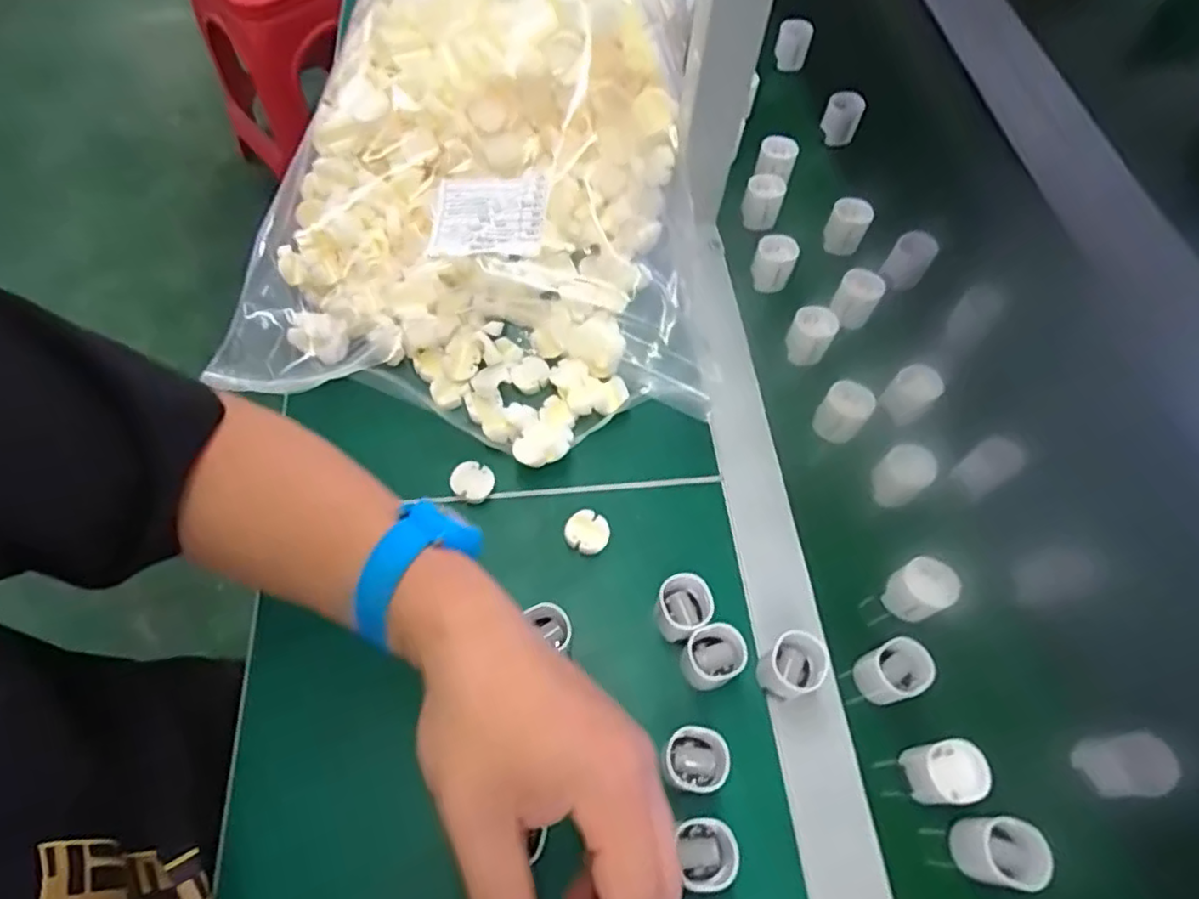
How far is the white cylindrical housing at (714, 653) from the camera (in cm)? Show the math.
Edges: (714, 623), (714, 690)
True size ~ 3.8 cm
Apparent size = 690 - 623 = 67 px
Focal length ~ 670 px
Distance from the camera = focal length * true size / apparent size = 670 * 3.8 / 67 = 38.0 cm
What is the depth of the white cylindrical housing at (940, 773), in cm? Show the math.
Edges: (901, 771), (991, 771)
True size ~ 4.7 cm
Apparent size = 991 - 901 = 90 px
Distance from the camera = focal length * true size / apparent size = 670 * 4.7 / 90 = 35.0 cm
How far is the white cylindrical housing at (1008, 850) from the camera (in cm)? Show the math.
Edges: (947, 842), (1055, 865)
True size ~ 5.5 cm
Apparent size = sqrt((1055 - 947)**2 + (865 - 842)**2) = 110 px
Distance from the camera = focal length * true size / apparent size = 670 * 5.5 / 110 = 33.5 cm
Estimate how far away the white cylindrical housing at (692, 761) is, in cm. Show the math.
Edges: (696, 725), (696, 796)
True size ~ 3.7 cm
Apparent size = 796 - 725 = 71 px
Distance from the camera = focal length * true size / apparent size = 670 * 3.7 / 71 = 34.9 cm
